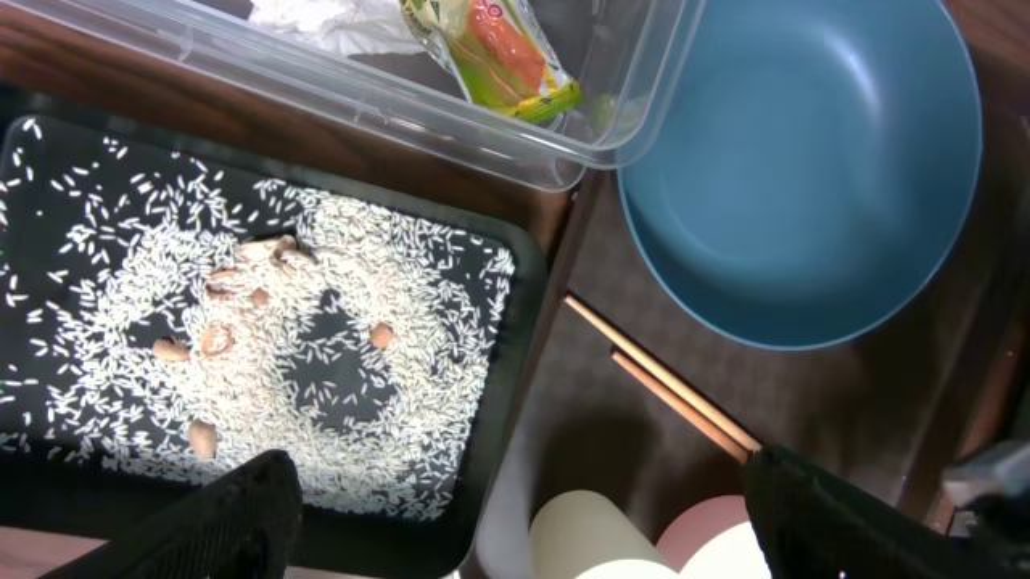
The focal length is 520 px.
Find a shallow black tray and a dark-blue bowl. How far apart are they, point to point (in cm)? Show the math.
Shallow black tray: pixel (70, 499), depth: about 25.5 cm
Dark-blue bowl: pixel (799, 187), depth: about 31.1 cm
Difference in the image plane: about 42.2 cm
Depth difference = 31.1 - 25.5 = 5.6 cm
Straight-line distance = sqrt(difference in the image plane^2 + depth difference^2) = sqrt(42.2^2 + 5.6^2) = 42.6 cm
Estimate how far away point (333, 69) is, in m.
0.207
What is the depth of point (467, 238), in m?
0.283
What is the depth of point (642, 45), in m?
0.200
